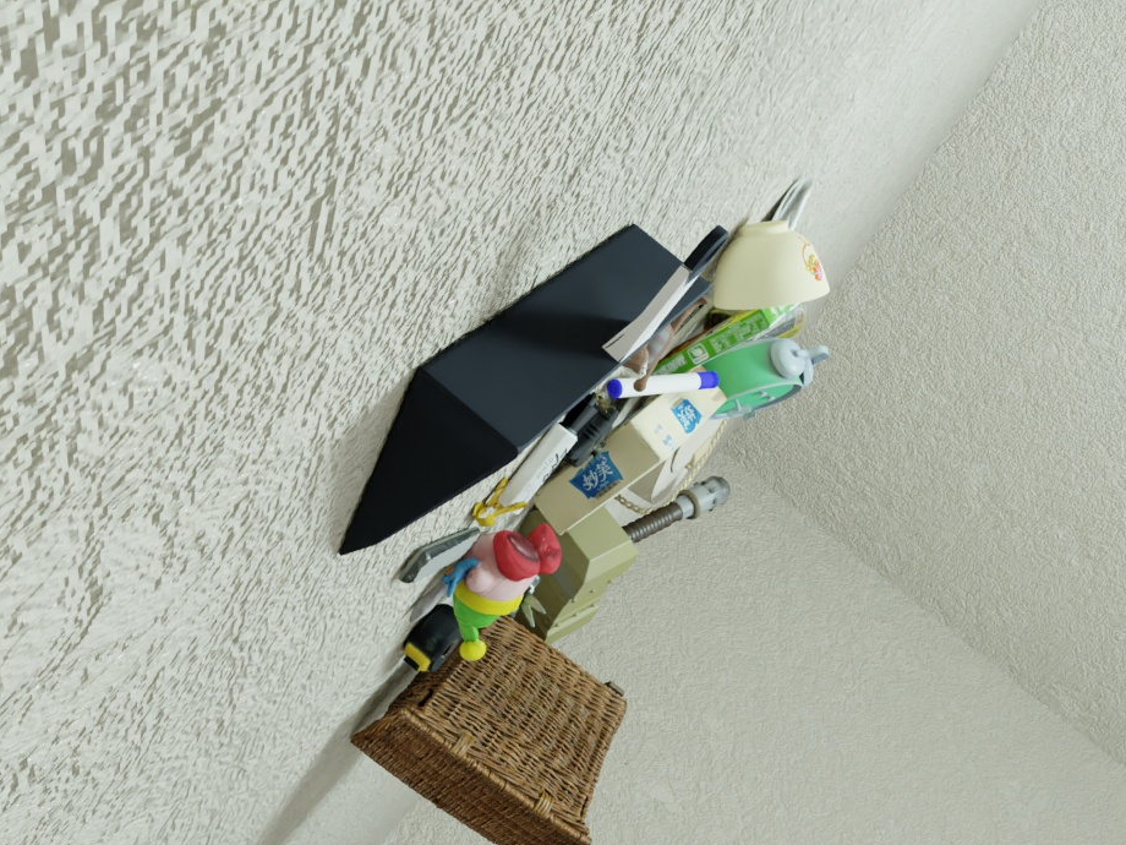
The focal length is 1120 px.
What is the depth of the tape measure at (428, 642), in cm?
112.0
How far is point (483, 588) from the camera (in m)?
1.000
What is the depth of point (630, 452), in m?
1.168
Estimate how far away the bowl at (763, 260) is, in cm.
113.2
